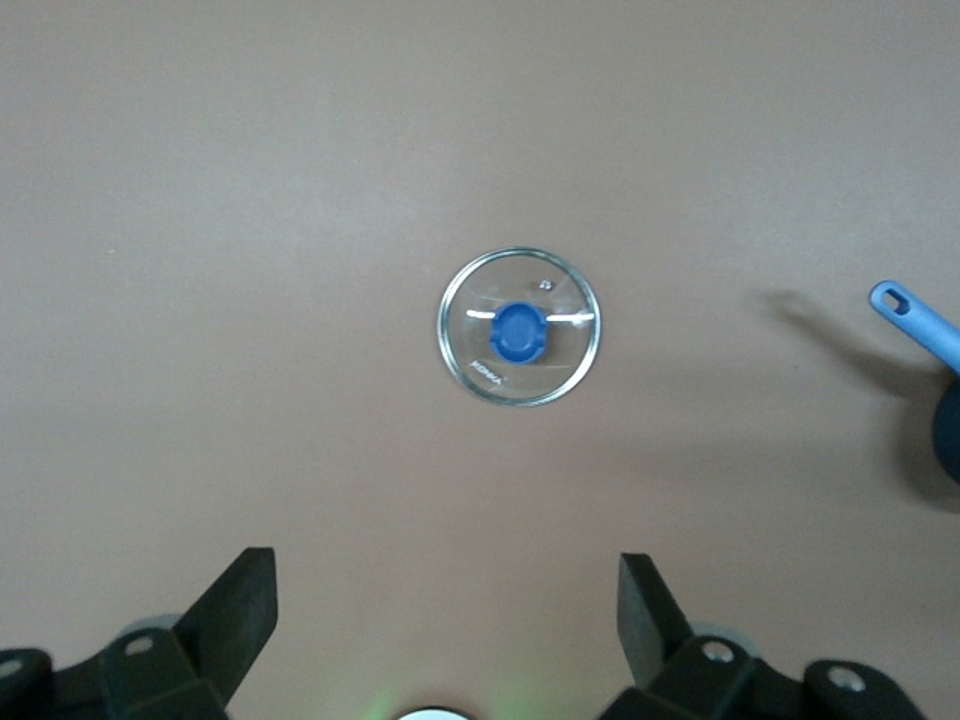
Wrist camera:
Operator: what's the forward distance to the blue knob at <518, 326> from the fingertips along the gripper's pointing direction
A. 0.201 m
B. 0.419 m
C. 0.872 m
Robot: B
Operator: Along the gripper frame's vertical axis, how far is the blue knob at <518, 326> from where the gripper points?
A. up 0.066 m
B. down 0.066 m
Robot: A
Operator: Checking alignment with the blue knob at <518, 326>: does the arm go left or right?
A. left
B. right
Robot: B
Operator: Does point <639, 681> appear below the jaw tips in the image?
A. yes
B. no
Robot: A
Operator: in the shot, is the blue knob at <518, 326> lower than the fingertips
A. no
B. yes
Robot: A
